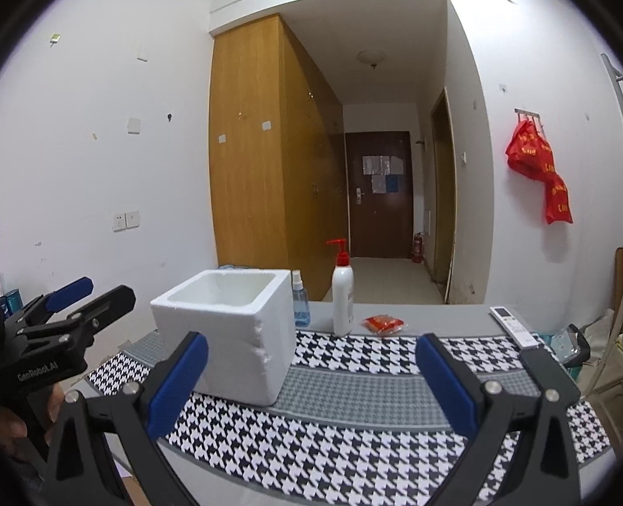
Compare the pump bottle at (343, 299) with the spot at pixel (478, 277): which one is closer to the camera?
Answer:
pump bottle at (343, 299)
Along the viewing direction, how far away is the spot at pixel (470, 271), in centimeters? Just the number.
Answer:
151.3
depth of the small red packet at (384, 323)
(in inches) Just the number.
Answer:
19.6
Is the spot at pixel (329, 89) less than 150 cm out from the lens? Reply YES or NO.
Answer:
NO.
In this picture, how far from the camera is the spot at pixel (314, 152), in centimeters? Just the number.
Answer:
215.6
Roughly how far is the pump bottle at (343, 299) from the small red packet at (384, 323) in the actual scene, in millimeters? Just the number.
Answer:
108
